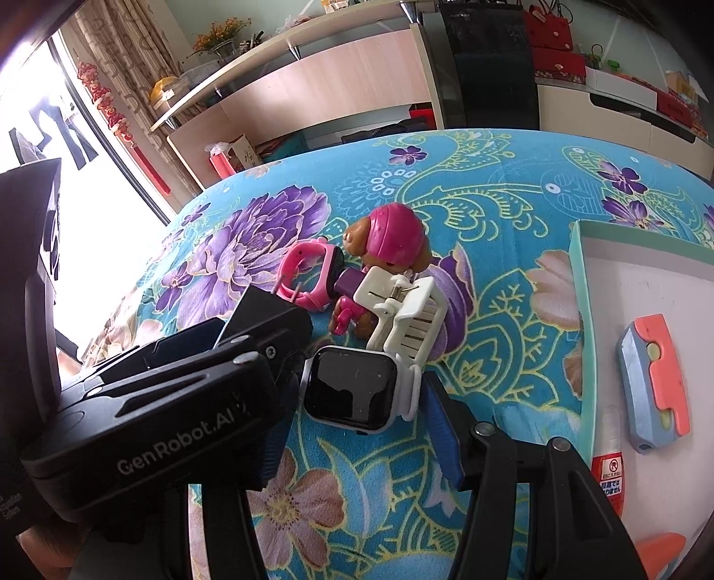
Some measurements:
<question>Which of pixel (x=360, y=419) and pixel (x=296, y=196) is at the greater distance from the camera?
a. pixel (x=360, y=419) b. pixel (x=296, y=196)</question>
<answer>b. pixel (x=296, y=196)</answer>
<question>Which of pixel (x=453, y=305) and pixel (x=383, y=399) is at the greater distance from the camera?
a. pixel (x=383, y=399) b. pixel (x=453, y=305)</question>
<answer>b. pixel (x=453, y=305)</answer>
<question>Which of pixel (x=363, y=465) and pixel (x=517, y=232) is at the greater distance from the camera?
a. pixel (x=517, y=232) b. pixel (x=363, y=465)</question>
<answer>a. pixel (x=517, y=232)</answer>
